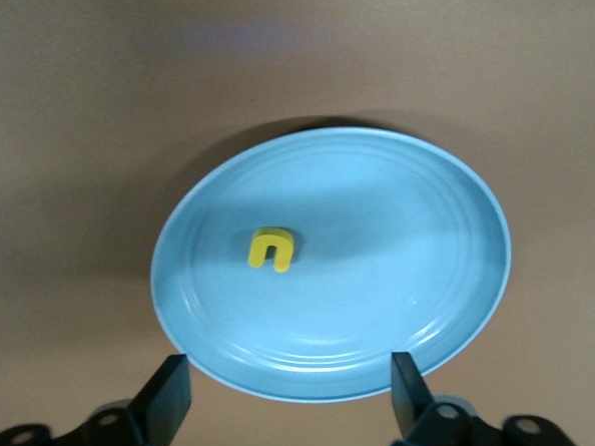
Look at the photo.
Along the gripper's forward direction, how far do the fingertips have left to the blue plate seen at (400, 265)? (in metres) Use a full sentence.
Depth-wise, along the approach, the blue plate seen at (400, 265) lies in front of the fingers by 0.07m.
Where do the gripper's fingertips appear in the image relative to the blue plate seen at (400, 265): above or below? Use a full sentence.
The gripper's fingertips appear below the blue plate seen at (400, 265) in the image.
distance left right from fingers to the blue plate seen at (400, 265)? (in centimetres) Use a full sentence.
Relative to the jaws, the side-to-side position of the blue plate seen at (400, 265) is 6cm to the right.
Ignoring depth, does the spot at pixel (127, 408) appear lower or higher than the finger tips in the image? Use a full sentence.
The spot at pixel (127, 408) is lower in the image.
